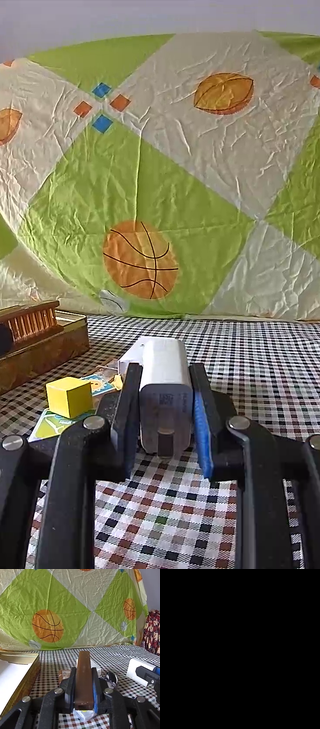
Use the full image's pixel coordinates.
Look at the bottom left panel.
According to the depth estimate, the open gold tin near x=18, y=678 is ten inches from the camera.
